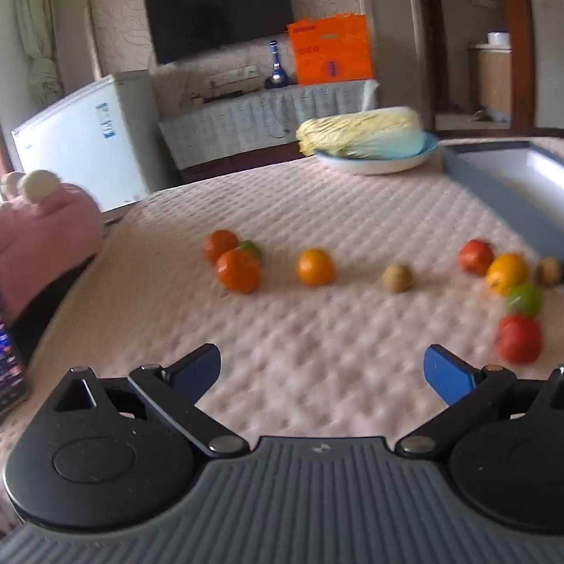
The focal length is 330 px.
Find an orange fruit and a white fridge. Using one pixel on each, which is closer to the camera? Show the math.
Orange fruit: pixel (237, 271), depth: about 24.7 cm
White fridge: pixel (100, 138), depth: about 135.5 cm
Depths: 24.7 < 135.5
Closer to the camera: orange fruit
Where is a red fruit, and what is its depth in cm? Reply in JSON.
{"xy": [519, 336], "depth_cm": 15.7}
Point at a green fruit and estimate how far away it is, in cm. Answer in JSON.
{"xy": [524, 300], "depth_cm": 17.9}
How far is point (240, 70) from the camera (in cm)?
179.0
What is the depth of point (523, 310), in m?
0.178
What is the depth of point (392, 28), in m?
1.647
